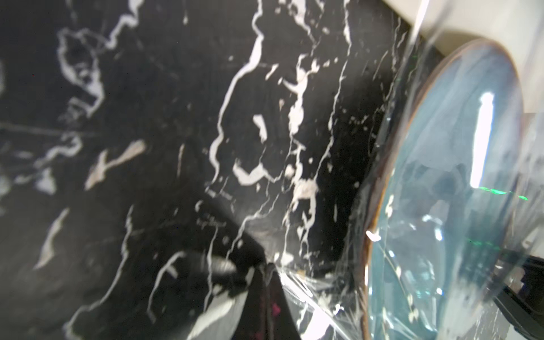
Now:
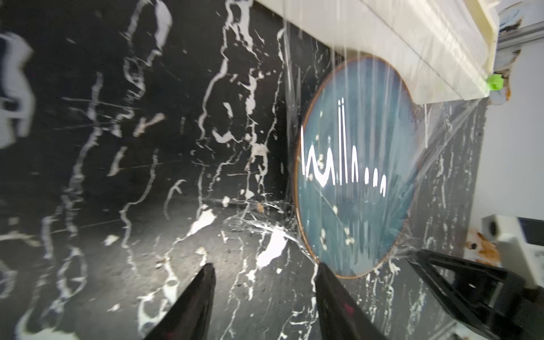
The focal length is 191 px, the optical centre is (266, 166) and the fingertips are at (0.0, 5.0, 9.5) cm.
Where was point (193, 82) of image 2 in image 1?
[201, 79]
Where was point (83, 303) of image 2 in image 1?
out of view
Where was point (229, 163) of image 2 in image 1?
[257, 216]
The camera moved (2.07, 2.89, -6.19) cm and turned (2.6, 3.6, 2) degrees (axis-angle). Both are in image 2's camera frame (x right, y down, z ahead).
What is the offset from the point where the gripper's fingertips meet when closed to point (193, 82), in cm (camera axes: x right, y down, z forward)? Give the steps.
Same point in image 1: (201, 79)
Lens distortion: small
With the camera's turn undone = (201, 79) rotated by (-2.6, -3.6, -2) degrees = (186, 90)
Shift in y = 90 - 82 = 8 px, too small to triangulate
Depth ≈ 13.3 cm
Right of the camera ≈ -5.0 cm
Down from the camera ≈ -5.5 cm
From the fingertips = (right, down, depth) - fingertips = (-5.0, -5.5, 13.3) - (0.0, 5.0, 9.5) = (-5.0, -10.5, 3.8) cm
Between the fingers? no
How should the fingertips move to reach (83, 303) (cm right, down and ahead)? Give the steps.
Same point in image 1: out of view, so can't triangulate
Depth ≈ 11.3 cm
Right of the camera ≈ -10.9 cm
Down from the camera ≈ 7.6 cm
From the fingertips = (right, down, depth) - fingertips = (-10.9, 7.6, 11.3) - (0.0, 5.0, 9.5) = (-10.9, 2.6, 1.8) cm
Between the fingers? no
